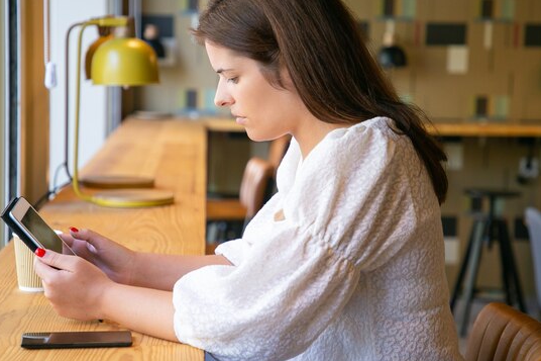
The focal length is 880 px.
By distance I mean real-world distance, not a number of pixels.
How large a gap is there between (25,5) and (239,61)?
98 centimetres

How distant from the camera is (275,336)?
1090mm

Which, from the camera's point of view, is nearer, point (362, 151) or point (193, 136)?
point (362, 151)

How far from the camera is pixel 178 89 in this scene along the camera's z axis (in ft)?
17.5

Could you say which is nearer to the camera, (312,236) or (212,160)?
(312,236)

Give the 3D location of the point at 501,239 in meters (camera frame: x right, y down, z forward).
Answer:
(1.16, 0.29, 4.44)

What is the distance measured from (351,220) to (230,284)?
0.57 ft

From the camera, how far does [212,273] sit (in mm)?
1148

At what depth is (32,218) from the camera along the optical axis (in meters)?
1.31

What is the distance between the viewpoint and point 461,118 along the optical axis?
18.0ft

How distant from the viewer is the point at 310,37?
4.01 feet

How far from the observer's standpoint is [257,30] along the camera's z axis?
1.23 m

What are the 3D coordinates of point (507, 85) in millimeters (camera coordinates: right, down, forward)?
(1460, -585, 5428)

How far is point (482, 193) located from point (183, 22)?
204 cm

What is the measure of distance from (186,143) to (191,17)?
1689 mm

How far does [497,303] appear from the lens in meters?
1.49

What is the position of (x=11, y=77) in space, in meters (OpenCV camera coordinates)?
(-0.61, -0.24, 2.05)

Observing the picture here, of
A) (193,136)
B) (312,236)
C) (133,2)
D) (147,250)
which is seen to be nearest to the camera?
(312,236)

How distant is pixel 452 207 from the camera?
5438 millimetres

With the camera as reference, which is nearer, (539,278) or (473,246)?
(539,278)

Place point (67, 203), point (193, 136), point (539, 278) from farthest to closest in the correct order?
1. point (193, 136)
2. point (539, 278)
3. point (67, 203)

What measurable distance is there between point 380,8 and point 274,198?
4.00 metres

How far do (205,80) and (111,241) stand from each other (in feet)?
12.9
